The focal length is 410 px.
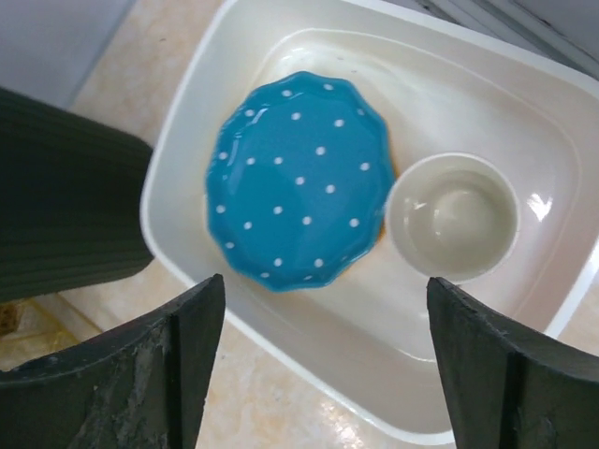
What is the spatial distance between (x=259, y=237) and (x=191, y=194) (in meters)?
0.09

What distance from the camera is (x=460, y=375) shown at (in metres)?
0.11

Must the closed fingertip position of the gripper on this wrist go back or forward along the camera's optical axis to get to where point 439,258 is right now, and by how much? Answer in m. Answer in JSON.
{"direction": "forward", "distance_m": 0.129}

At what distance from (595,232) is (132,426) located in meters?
0.26

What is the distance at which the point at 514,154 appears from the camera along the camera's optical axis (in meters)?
0.32

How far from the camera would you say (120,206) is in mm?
426

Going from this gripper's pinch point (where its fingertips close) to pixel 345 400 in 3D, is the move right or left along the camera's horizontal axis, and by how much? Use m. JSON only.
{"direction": "right", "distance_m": 0.025}

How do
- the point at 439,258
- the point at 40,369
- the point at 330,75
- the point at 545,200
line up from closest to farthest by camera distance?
the point at 40,369 → the point at 439,258 → the point at 545,200 → the point at 330,75

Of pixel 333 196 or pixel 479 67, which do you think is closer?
pixel 479 67

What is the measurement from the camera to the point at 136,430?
0.08 m

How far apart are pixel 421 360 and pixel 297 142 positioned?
8.94 inches

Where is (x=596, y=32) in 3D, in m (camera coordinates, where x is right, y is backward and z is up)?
(0.230, -0.291, 0.149)

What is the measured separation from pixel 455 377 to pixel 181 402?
74 millimetres

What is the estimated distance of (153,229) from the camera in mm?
398

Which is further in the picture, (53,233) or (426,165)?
(53,233)

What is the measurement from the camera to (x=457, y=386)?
10.8 cm

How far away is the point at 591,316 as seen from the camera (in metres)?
0.29

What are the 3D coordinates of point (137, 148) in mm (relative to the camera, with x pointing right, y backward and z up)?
(-184, -479, 87)

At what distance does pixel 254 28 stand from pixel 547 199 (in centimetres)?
30.0

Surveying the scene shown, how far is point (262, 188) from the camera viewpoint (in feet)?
1.30

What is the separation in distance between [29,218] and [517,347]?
375 millimetres

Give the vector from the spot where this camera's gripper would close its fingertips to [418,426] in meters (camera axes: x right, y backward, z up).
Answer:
(0.075, -0.130, -0.122)

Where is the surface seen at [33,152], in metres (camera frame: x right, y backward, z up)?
(-0.219, -0.354, 0.060)

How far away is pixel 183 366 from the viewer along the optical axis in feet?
0.35

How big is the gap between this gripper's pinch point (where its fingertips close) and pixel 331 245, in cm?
20.6

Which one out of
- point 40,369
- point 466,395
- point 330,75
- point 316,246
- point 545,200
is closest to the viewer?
point 40,369
